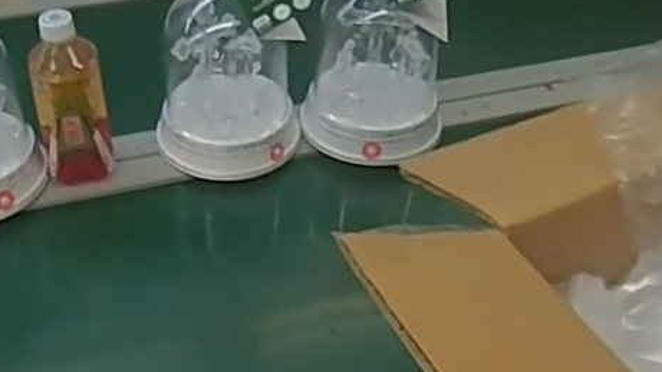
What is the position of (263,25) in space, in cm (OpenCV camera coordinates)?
(-6.3, -15.0, 74.5)

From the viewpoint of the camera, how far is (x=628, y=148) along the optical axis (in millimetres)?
575

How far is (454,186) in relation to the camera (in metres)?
0.590

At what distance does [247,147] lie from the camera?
0.833 metres

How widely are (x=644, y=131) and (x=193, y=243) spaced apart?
53.5 centimetres

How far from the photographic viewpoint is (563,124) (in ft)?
1.990

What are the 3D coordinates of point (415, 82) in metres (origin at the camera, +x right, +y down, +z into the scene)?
(0.091, -0.113, 0.889)

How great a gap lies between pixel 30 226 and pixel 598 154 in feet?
1.858

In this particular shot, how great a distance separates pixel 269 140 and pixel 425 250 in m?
0.401

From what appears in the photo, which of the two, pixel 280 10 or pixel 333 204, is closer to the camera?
pixel 280 10

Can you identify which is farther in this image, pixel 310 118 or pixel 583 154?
pixel 310 118

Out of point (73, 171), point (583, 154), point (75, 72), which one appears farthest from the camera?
point (73, 171)

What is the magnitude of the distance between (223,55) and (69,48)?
177 millimetres

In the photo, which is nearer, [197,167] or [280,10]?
[280,10]

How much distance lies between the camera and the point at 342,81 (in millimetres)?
907

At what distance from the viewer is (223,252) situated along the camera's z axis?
37.98 inches

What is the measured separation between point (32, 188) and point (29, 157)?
32 millimetres

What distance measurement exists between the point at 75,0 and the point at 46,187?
1.289ft

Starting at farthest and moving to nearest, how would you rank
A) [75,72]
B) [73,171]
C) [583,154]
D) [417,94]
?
[417,94]
[73,171]
[75,72]
[583,154]

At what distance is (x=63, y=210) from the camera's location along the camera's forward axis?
0.845 metres

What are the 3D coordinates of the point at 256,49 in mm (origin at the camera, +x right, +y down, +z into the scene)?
(-80, -147, 859)

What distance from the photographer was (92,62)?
2.411 ft

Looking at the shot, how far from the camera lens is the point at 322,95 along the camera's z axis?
0.904 metres
